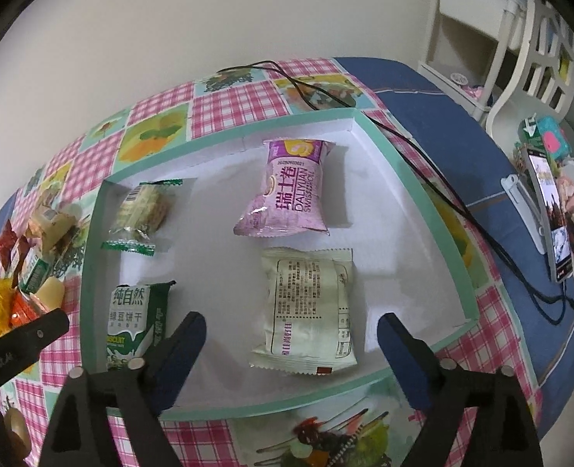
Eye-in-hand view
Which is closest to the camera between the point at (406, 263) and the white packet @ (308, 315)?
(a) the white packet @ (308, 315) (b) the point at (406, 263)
(a) the white packet @ (308, 315)

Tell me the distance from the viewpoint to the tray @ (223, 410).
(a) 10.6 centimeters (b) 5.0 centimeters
(a) 10.6 centimeters

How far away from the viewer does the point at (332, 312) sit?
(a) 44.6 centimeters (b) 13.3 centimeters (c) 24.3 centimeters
(b) 13.3 centimeters

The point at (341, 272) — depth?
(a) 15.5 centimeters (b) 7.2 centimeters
(a) 15.5 centimeters

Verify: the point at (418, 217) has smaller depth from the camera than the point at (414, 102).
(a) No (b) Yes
(b) Yes

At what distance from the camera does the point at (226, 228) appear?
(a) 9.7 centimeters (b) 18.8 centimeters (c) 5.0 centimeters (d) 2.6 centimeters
(b) 18.8 centimeters

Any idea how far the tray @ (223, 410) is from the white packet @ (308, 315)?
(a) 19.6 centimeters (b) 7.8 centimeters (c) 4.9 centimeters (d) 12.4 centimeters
(b) 7.8 centimeters

